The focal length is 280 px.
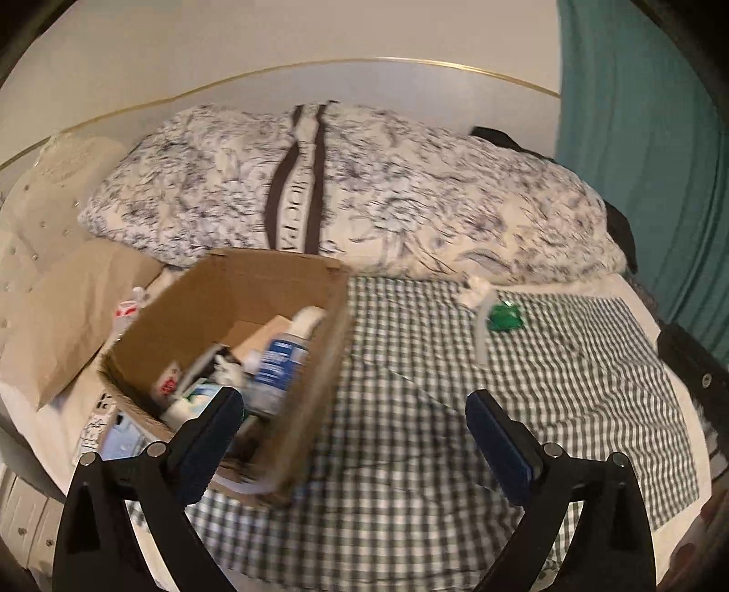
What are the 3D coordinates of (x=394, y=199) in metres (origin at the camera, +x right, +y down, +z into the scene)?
(0.079, -0.217, 0.510)

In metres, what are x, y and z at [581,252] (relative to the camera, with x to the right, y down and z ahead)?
(0.549, -0.143, 0.501)

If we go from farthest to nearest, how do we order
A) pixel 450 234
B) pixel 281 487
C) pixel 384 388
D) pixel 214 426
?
pixel 450 234 → pixel 384 388 → pixel 281 487 → pixel 214 426

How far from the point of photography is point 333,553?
19.6cm

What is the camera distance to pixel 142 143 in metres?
0.683

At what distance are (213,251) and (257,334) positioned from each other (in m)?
0.139

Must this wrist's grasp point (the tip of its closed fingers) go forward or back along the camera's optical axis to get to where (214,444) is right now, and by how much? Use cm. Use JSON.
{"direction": "back", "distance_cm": 5.1}

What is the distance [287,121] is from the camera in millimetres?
642

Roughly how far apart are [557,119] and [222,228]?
1.371 meters

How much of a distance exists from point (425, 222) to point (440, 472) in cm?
42.0

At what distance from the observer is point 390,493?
248 mm

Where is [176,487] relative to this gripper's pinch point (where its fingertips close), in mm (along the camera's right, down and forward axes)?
(-49, 14, -76)

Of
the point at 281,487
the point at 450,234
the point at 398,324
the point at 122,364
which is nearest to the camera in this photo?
the point at 281,487

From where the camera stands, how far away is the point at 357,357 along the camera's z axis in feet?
1.311

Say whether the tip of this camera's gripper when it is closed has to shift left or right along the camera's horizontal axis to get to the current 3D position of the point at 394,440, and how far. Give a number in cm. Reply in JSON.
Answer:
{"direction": "right", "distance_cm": 4.7}

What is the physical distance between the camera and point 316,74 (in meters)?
0.887

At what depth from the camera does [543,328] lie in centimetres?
42.3

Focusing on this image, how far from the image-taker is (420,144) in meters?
0.588

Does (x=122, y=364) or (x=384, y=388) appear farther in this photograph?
(x=384, y=388)

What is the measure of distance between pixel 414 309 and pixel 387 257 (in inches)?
4.16

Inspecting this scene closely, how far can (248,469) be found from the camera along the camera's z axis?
0.505 feet

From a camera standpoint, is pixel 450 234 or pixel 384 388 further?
pixel 450 234

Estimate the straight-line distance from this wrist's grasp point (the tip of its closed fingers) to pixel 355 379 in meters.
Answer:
0.245

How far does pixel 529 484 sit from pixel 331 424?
28.5cm

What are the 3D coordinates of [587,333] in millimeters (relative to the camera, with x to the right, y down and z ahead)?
(445, 41, 398)

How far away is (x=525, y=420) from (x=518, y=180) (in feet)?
1.943
